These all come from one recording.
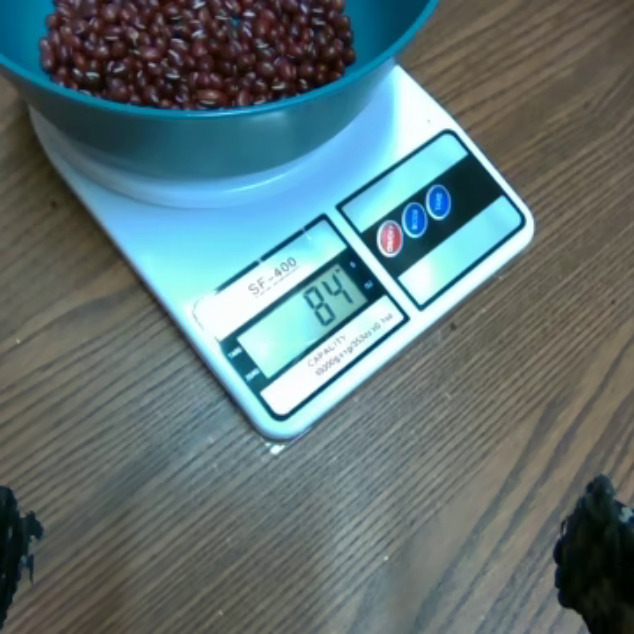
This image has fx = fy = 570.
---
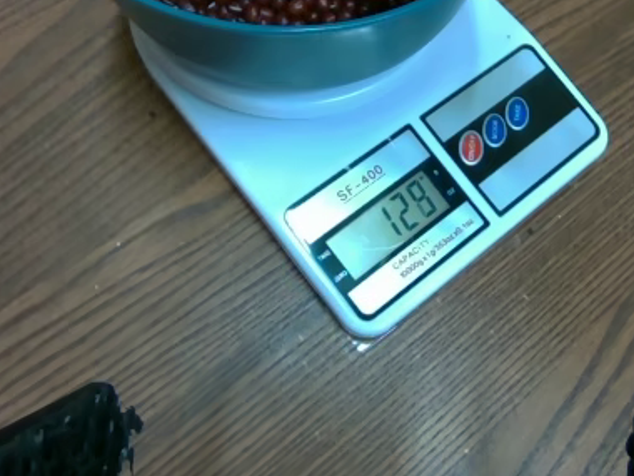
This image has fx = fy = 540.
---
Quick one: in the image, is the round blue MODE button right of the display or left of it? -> right
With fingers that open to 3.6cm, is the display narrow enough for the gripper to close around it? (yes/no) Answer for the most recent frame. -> yes
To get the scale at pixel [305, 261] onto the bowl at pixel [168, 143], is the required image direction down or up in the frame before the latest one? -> up
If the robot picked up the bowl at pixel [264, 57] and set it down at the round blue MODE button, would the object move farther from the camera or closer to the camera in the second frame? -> farther
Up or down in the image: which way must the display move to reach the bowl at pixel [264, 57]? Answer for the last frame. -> up
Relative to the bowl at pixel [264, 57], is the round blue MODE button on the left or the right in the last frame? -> right
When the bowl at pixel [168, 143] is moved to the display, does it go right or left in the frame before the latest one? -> right
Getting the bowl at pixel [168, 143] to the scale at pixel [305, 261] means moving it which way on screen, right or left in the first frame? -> right
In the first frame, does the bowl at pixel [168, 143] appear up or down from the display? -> up
